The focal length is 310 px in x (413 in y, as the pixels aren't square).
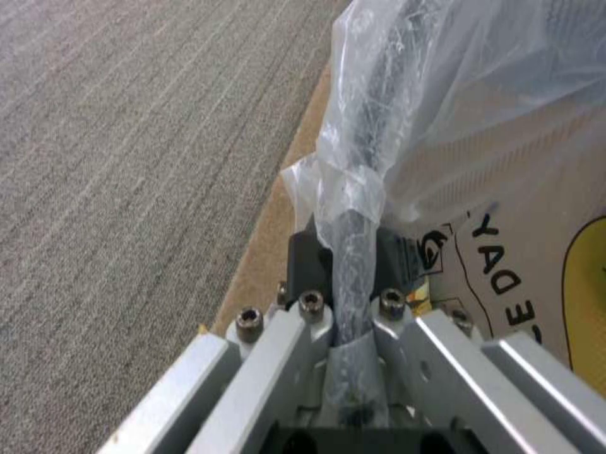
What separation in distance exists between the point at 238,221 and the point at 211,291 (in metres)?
0.099

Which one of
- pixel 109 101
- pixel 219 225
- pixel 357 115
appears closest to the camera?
pixel 357 115

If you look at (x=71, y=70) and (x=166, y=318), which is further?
(x=71, y=70)

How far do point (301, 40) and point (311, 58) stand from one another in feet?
0.217

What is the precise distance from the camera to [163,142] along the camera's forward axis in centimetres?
55.6

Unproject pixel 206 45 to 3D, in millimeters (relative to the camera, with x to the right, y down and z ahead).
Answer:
(-224, -323, 715)

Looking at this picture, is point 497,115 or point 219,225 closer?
point 497,115

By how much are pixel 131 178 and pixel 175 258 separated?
15.2cm

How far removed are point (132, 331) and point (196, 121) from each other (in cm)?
32.0

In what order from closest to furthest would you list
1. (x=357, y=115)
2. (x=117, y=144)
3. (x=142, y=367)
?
(x=357, y=115) < (x=142, y=367) < (x=117, y=144)

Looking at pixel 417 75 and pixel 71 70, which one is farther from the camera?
pixel 71 70

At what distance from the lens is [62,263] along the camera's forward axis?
433 millimetres

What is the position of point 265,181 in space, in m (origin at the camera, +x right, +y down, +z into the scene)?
(-0.063, -0.061, 0.530)

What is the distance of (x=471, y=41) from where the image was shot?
0.139 metres

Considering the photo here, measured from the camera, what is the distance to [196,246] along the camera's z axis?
18.19 inches

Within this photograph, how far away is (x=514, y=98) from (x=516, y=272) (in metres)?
0.095

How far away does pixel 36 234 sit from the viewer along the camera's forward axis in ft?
1.479

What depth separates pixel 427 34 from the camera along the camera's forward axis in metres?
0.125

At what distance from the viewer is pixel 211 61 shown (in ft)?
2.250

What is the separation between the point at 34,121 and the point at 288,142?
465 millimetres

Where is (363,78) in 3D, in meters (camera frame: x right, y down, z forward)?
(0.025, -0.046, 0.125)

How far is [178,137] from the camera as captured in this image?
0.566m

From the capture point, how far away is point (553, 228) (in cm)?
19.0
